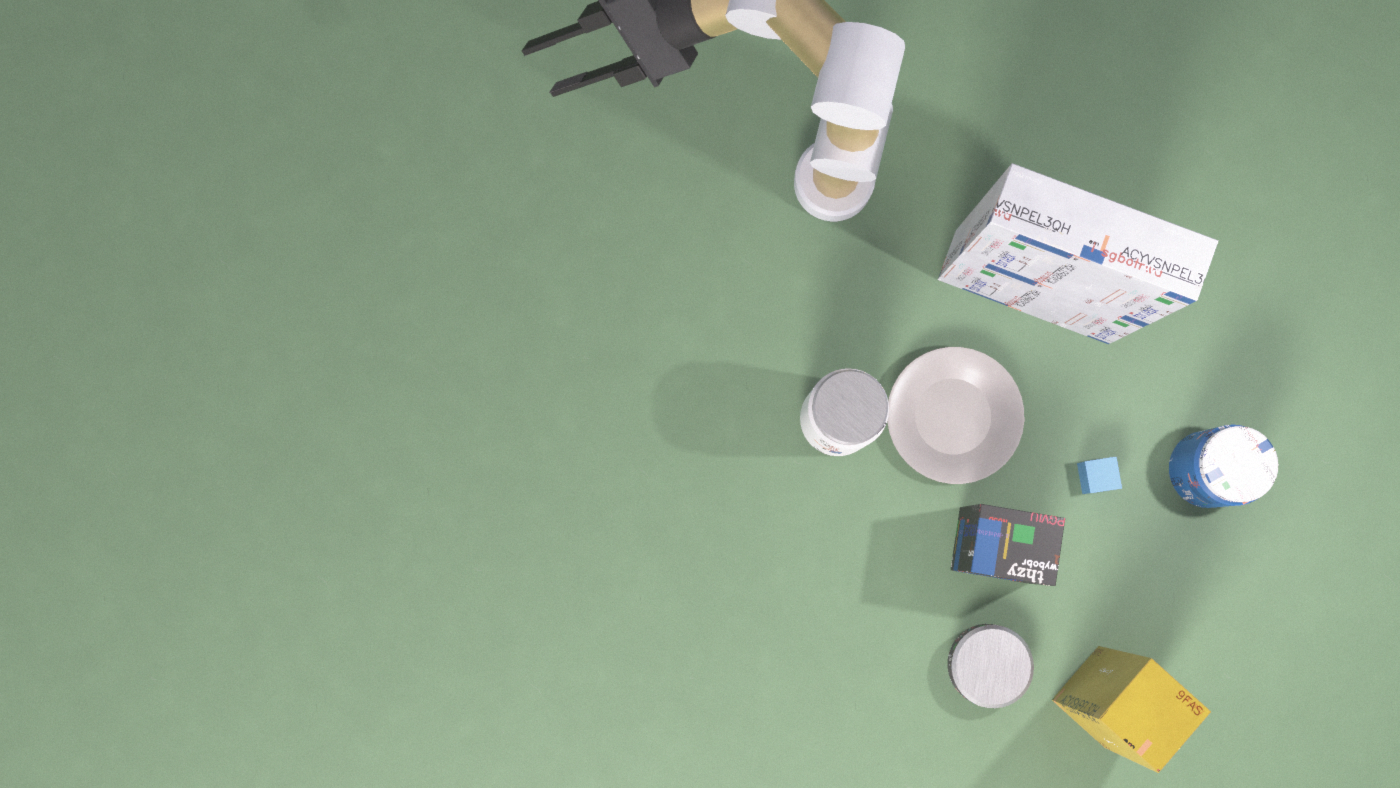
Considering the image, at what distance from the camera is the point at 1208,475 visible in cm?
154.6

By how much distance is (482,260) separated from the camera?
1.672m

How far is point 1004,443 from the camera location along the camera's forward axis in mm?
1641

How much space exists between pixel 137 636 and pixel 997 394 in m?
0.942

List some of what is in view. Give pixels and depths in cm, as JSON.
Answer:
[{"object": "plate", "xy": [955, 415], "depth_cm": 165.5}, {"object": "can", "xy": [990, 665], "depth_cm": 159.8}]

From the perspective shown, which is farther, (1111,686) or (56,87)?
(56,87)

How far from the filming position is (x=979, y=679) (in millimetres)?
1596

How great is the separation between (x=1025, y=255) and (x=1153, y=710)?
0.439 meters

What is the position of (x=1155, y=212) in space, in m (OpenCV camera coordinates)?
(0.494, -0.197, 1.683)

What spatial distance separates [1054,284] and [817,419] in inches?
10.41

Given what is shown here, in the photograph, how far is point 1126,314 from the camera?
1.515 metres

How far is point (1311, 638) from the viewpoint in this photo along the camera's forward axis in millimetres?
1638

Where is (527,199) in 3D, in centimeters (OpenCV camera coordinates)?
(-18.7, -21.0, 167.9)

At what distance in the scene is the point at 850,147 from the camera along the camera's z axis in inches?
56.75

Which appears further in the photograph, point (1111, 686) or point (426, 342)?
point (426, 342)

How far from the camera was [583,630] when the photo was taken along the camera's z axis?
1633 millimetres

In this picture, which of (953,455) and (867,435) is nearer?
(867,435)

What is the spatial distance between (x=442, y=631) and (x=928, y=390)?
0.574 m
